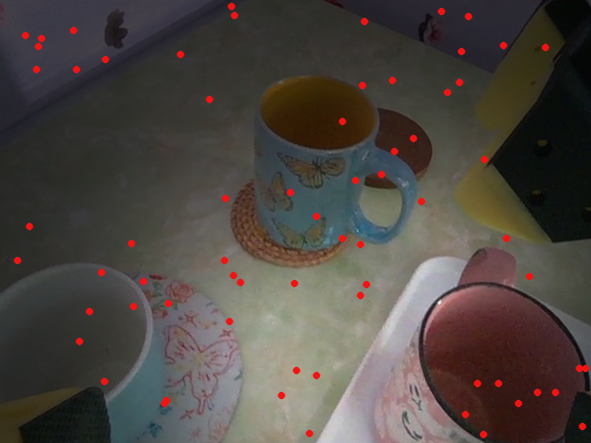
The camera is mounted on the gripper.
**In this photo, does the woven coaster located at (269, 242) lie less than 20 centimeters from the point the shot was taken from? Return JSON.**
{"value": false}

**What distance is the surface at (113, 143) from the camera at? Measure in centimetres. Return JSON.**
{"value_cm": 46.7}

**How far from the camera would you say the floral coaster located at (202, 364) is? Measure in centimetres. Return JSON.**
{"value_cm": 33.4}

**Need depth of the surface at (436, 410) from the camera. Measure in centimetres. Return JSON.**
{"value_cm": 21.4}

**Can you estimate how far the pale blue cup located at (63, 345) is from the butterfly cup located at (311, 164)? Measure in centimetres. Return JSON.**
{"value_cm": 18.9}

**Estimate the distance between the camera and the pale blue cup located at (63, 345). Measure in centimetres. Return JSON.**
{"value_cm": 29.4}

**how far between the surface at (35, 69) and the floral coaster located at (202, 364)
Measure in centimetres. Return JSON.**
{"value_cm": 34.9}

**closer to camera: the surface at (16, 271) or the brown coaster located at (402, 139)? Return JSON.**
{"value": "surface at (16, 271)"}

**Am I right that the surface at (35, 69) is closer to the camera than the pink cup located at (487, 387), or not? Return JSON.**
{"value": false}

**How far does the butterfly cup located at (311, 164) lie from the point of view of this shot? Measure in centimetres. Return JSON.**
{"value_cm": 31.2}

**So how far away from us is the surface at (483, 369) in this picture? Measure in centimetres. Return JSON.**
{"value_cm": 30.0}

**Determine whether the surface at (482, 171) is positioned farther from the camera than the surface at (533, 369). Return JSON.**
{"value": false}

